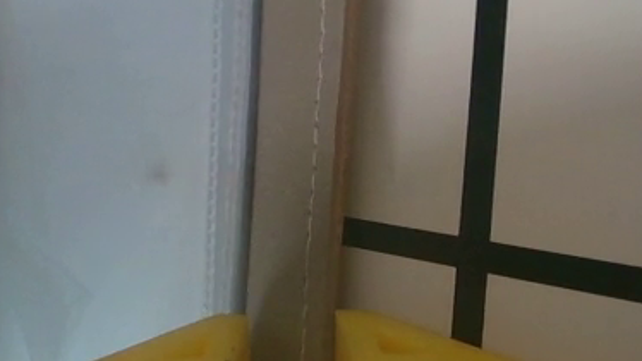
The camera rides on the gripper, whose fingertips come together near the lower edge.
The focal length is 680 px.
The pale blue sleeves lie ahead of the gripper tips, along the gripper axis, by 1 inch.
